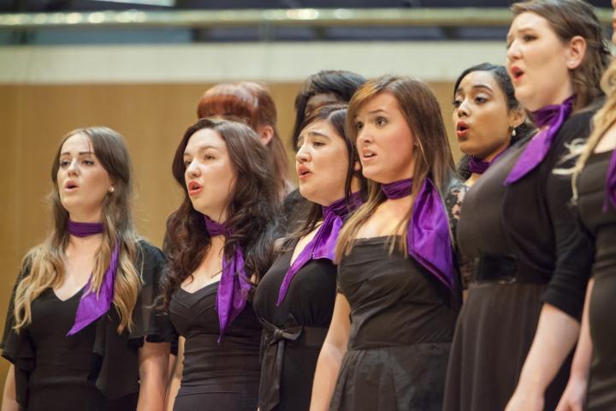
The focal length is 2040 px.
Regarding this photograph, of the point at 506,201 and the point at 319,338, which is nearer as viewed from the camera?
the point at 506,201

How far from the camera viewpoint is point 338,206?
20.2 ft

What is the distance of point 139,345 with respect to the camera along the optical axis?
7.14 meters

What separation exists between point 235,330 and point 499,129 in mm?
1140

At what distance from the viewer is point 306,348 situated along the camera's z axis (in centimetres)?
587

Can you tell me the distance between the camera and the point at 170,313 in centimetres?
676

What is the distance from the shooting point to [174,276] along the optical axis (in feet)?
22.6

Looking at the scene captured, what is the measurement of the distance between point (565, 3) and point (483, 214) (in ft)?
1.71

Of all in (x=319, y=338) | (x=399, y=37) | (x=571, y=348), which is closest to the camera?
(x=571, y=348)

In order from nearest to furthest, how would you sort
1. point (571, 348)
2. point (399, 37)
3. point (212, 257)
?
point (571, 348)
point (212, 257)
point (399, 37)

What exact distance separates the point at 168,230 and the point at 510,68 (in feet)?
9.23

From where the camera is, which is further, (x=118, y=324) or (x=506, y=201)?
(x=118, y=324)

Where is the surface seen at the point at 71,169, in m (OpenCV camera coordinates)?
(-0.87, -0.13, 7.54)

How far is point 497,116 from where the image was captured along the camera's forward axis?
19.8 feet

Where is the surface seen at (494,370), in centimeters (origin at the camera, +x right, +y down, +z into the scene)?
(40, 35, 438)

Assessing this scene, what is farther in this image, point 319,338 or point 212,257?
point 212,257

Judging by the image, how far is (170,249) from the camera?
7.16 meters

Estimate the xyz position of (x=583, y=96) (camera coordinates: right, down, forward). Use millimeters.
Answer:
(602, -238, 4457)

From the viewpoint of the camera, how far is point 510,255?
14.5ft

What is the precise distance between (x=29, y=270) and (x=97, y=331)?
578mm

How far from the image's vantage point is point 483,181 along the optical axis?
4.61 metres

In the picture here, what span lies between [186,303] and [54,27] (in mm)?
4203

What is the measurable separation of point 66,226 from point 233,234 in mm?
1027
